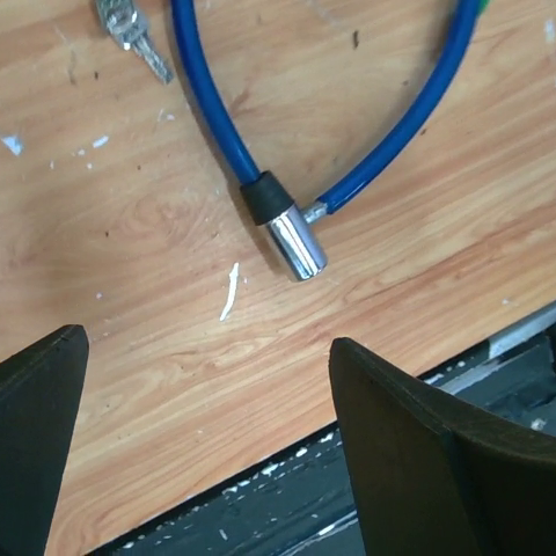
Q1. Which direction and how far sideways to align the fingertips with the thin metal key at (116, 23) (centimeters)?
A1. left 4.7 cm

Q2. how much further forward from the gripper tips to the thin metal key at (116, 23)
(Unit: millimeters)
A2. 165 mm

